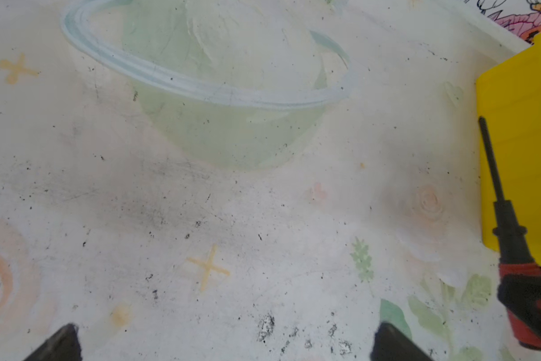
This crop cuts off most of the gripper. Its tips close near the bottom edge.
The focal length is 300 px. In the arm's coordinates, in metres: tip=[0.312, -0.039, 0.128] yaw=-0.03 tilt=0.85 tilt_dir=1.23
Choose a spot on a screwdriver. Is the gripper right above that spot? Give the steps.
Screwdriver: at (517, 261)
Spot straight below the gripper: (168, 315)
Offset right in the image ≈ 0.172 m
Offset up in the image ≈ 0.028 m
Image right, in the arm's axes = (cos(yaw), sin(yaw)) = (cos(-0.03), sin(-0.03)) = (1.000, -0.030)
Image up, in the arm's axes = (-sin(yaw), cos(yaw)) = (0.030, 1.000)
Move = offset right × image right + offset up × image up = 0.172 × (1.000, -0.030) + 0.028 × (0.030, 1.000) = (0.173, 0.023) m
Target = tip + move = (0.312, -0.039) + (0.173, 0.023) = (0.485, -0.016) m
Length of the move = √(0.173² + 0.023²) = 0.175 m
Lined up (within 0.02 m)? 0.175 ≥ 0.02, so no
